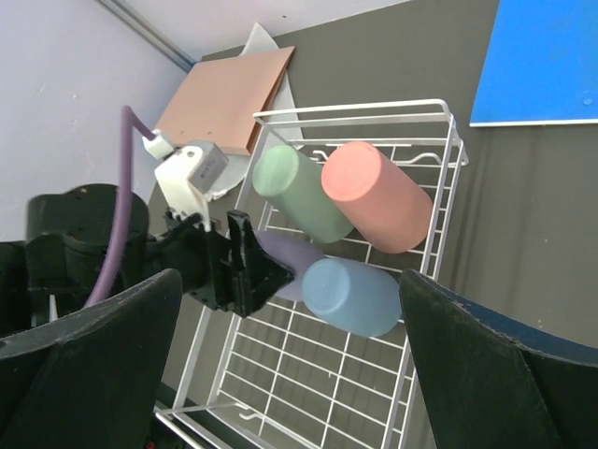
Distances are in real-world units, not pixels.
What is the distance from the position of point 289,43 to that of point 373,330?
592 mm

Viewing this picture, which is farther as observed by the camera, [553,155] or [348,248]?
[348,248]

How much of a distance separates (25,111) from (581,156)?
88.4 centimetres

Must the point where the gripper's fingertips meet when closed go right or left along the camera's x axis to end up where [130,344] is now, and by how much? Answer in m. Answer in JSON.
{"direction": "left", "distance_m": 0.044}

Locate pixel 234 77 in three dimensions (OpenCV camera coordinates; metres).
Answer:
(-0.134, -0.311, 0.755)

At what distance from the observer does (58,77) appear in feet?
2.36

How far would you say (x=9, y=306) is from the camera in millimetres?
240

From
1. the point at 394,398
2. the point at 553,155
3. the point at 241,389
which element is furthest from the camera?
the point at 241,389

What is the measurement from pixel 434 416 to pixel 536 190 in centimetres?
37.4

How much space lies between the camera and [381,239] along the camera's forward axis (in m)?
0.39

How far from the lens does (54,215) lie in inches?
8.79

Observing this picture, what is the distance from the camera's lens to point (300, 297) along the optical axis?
0.44m

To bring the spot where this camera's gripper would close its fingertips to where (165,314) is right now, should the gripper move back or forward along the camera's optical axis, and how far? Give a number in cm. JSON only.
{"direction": "back", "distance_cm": 1.9}

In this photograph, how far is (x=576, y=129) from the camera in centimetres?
39.5

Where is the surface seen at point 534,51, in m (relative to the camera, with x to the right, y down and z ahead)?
(0.284, -0.211, 0.435)

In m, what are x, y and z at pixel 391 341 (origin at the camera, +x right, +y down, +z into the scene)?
(0.111, 0.136, 0.434)

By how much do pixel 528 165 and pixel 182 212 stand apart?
0.38m

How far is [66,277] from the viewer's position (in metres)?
0.24

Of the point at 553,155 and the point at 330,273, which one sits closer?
the point at 330,273

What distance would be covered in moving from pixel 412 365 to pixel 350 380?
80mm

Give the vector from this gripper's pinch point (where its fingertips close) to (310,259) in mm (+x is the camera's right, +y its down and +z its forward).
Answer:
(18, 18, 284)

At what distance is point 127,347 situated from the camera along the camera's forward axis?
0.10 m

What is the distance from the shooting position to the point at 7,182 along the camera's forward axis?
67.9cm

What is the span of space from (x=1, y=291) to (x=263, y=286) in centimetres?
20.5

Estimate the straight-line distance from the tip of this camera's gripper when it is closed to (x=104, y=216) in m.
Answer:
0.15

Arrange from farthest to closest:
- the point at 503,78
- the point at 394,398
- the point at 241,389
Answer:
the point at 241,389
the point at 503,78
the point at 394,398

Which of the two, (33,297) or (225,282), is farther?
(225,282)
